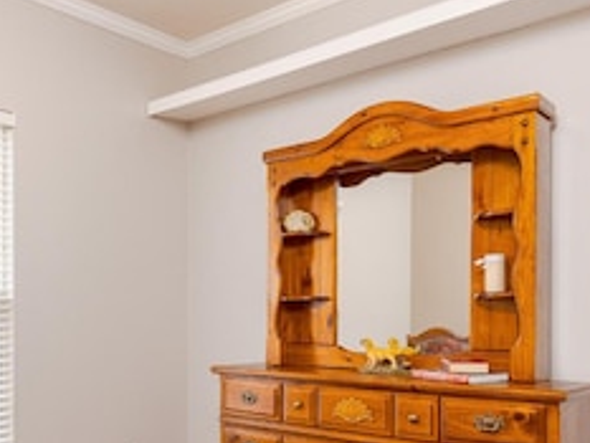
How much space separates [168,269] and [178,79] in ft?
3.95

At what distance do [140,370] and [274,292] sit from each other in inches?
39.0

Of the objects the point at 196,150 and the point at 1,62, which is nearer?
the point at 1,62

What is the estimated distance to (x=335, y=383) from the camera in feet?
10.1

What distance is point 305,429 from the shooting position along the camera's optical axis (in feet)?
10.4

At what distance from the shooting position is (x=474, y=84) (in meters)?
3.45

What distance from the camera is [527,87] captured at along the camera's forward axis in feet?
10.8

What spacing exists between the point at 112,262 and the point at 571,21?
2.46 meters

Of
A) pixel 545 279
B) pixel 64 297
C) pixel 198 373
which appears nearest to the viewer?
pixel 545 279

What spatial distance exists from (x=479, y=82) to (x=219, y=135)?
62.3 inches

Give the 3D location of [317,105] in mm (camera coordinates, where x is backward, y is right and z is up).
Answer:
(-3996, 90, 602)

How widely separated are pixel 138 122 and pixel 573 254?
2.44 metres

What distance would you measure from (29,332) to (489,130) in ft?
7.68

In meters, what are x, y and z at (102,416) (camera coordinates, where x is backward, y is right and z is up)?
(-3.72, -1.09, -1.10)

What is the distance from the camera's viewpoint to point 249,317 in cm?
409

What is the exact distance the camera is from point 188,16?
13.8ft

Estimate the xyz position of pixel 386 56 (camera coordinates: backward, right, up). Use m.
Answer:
(-3.56, 0.39, 0.74)

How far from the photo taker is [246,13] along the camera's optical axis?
4.23 m

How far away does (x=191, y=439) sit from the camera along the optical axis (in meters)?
4.24

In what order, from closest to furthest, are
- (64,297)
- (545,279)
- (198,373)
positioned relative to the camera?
1. (545,279)
2. (64,297)
3. (198,373)

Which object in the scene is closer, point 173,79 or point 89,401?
point 89,401

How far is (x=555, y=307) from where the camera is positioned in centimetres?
309
